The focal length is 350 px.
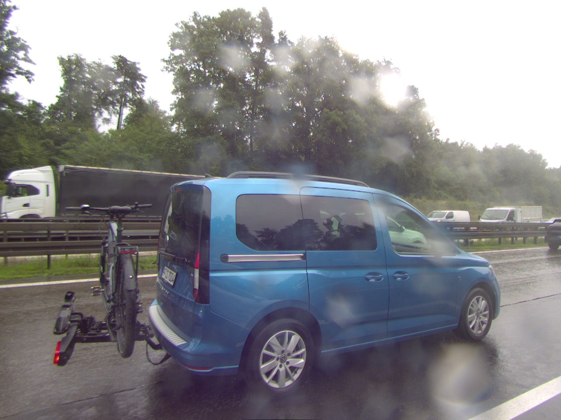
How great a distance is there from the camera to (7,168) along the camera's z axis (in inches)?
1485

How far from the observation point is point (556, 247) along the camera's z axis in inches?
641

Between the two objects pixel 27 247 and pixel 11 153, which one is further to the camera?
pixel 11 153

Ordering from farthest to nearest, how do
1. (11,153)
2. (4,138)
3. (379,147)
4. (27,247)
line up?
(379,147), (11,153), (4,138), (27,247)

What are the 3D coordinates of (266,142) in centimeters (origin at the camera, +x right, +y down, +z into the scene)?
(-184, -861, 4578)

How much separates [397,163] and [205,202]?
207 feet

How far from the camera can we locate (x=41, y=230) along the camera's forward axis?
9846 millimetres

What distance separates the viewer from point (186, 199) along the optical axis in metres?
2.57

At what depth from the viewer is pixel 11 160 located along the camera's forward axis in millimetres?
38630

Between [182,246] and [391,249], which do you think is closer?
[182,246]

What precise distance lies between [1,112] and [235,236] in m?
39.6

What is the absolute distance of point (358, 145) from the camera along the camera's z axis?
197ft

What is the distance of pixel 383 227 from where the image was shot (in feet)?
10.9

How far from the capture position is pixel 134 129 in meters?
45.4

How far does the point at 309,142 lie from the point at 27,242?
4291 cm

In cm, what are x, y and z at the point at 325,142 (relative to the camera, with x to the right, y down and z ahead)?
(773, -1108, 5883)

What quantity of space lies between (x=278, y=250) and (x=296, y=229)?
0.26m

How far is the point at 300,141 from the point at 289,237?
45.9m

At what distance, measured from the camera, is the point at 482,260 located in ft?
13.5

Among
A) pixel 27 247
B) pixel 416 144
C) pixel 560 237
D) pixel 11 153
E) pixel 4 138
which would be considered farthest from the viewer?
pixel 416 144

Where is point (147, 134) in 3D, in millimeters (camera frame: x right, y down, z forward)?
(-17627, -9635, 45893)

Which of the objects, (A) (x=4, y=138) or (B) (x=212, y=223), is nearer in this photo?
(B) (x=212, y=223)

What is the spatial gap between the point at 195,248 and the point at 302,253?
91 centimetres
